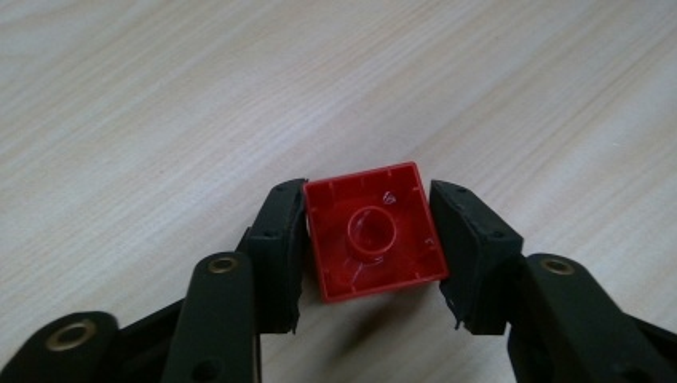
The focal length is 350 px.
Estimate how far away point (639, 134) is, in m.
0.120
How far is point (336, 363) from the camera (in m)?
0.101
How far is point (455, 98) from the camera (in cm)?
12.7
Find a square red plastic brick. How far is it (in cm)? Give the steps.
Pixel: (379, 256)
Opposite edges: (313, 243), (431, 220)
Span in the image = √((431 - 313)² + (243 - 220)²) = 120 px
Real span ≈ 3.1 cm
Distance from the camera = focal length × real span / span in the image = 350 × 3.1 / 120 = 9.0 cm
